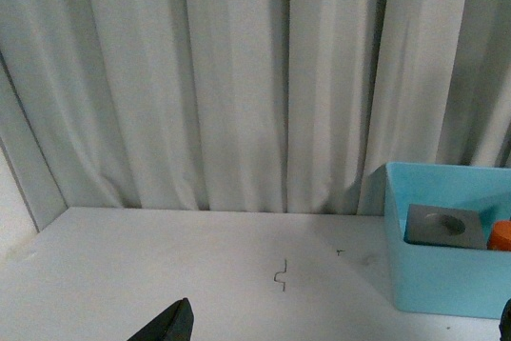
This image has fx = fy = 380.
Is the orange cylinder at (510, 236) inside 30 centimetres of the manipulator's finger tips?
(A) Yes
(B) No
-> B
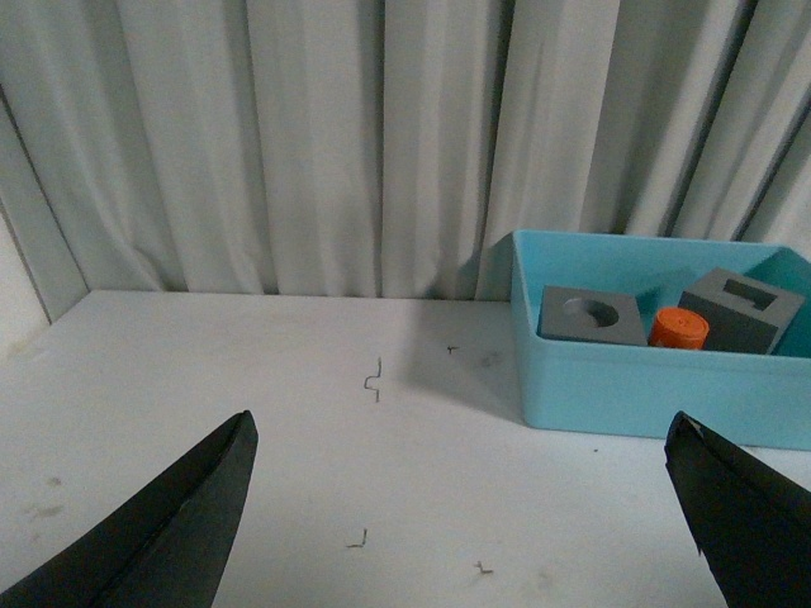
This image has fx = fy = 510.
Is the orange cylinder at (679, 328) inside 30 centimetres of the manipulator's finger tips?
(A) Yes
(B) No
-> B
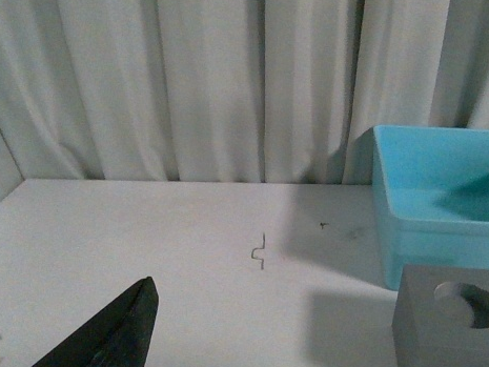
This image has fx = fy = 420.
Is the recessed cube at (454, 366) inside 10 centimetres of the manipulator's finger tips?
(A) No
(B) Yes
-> A
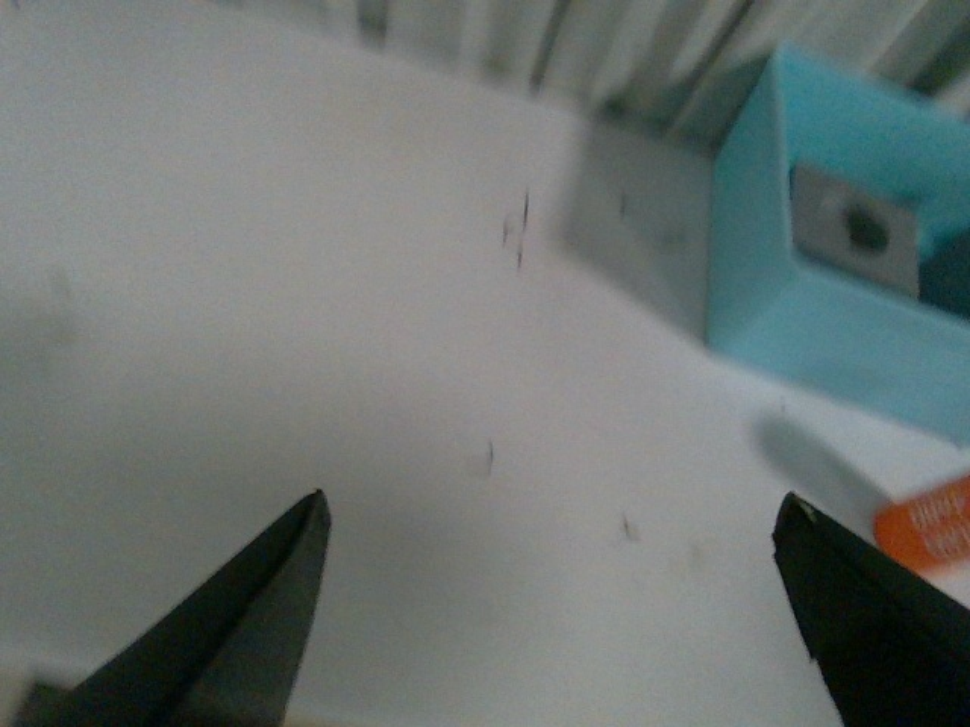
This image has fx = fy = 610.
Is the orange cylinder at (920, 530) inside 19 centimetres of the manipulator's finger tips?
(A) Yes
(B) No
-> B
